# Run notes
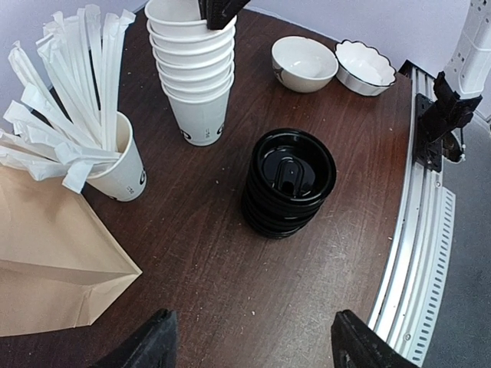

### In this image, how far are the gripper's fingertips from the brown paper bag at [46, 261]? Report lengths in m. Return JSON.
{"result_m": 0.14}

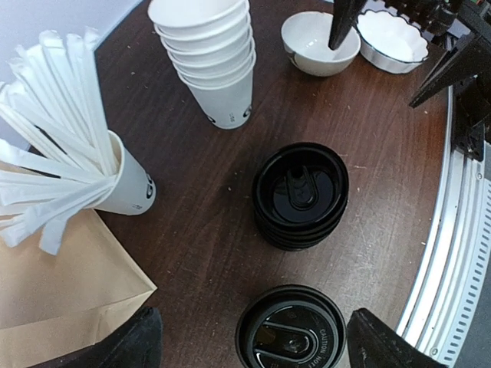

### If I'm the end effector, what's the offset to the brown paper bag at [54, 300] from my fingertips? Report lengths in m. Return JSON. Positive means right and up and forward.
{"right_m": -0.15, "up_m": -0.05, "forward_m": 0.03}

